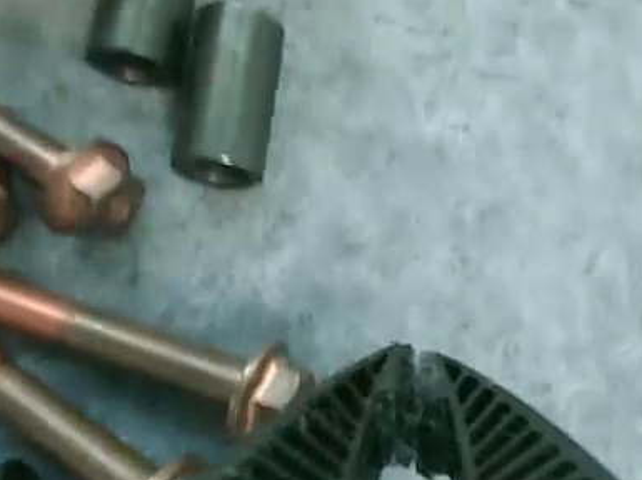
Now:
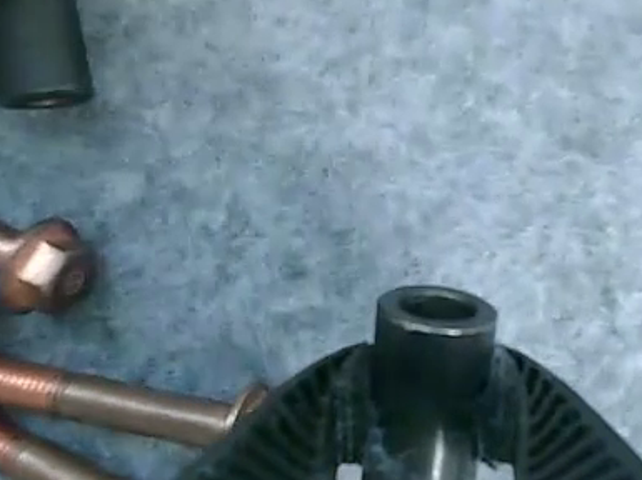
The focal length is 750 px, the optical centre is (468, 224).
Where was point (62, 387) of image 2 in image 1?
[74, 317]
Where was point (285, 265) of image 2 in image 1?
[336, 239]
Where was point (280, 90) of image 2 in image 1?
[364, 78]
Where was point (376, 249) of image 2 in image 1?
[428, 238]
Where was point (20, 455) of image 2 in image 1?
[3, 384]
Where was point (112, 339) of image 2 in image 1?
[137, 284]
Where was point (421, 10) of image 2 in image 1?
[510, 31]
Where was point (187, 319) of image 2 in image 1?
[221, 275]
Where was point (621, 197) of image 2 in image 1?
out of view
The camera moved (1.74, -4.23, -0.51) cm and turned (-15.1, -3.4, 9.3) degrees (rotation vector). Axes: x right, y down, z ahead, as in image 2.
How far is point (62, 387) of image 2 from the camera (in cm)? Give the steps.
Same point in image 1: (74, 317)
Lens distortion: small
With the camera's turn undone = (74, 317) rotated by (15.1, 3.4, -9.3) degrees = (136, 176)
Disparity in y = 176 − 387 = -211 px
Pixels from centre = 176 − 224 = -48 px
Depth = (focal length × move down − pixels from centre × move ahead) / disparity = (750 × (-4.23) − (-48) × (-0.51)) / (-211) = (-3172.5 − 24.48) / (-211) = -3196.98 / (-211) = 15.2 cm
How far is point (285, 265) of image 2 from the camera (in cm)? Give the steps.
Same point in image 1: (336, 239)
Lens distortion: small
With the camera's turn undone = (336, 239) rotated by (15.1, 3.4, -9.3) degrees = (367, 58)
Disparity in y = 58 − 265 = -207 px
Pixels from centre = 58 − 224 = -166 px
Depth = (focal length × move down − pixels from centre × move ahead) / disparity = (750 × (-4.23) − (-166) × (-0.51)) / (-207) = (-3172.5 − 84.66) / (-207) = -3257.16 / (-207) = 15.7 cm
